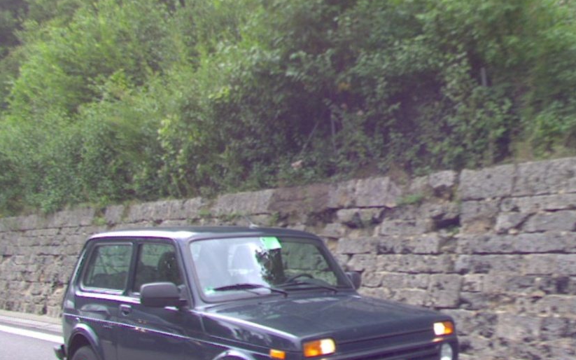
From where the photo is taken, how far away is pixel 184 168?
13.1 m

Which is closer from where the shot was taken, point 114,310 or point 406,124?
point 114,310

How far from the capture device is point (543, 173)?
677 cm

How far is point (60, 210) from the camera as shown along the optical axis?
656 inches

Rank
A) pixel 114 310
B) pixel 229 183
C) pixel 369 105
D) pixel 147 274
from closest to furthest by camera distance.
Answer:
1. pixel 114 310
2. pixel 147 274
3. pixel 369 105
4. pixel 229 183

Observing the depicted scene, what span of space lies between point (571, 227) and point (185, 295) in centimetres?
359

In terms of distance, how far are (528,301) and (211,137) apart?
681cm

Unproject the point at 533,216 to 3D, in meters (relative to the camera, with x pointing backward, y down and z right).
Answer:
(-6.71, 0.34, 2.46)

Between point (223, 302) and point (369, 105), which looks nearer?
point (223, 302)

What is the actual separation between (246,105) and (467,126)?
3.94m

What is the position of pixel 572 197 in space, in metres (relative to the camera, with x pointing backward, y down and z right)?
(-6.42, 0.14, 2.75)

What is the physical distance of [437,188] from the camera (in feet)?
26.0

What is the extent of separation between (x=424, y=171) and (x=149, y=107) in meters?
7.16

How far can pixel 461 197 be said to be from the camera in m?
7.48

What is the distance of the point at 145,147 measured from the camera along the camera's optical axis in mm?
13929

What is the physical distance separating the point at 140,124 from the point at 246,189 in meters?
3.59

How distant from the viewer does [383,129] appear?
9.01 m

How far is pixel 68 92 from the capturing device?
18.6 m

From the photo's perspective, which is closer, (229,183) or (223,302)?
(223,302)

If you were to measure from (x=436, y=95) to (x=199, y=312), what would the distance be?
444cm

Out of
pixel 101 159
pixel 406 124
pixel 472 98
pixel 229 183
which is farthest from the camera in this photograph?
pixel 101 159

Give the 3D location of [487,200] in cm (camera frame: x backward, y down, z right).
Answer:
(-723, 20, 212)

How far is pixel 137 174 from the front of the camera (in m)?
14.2
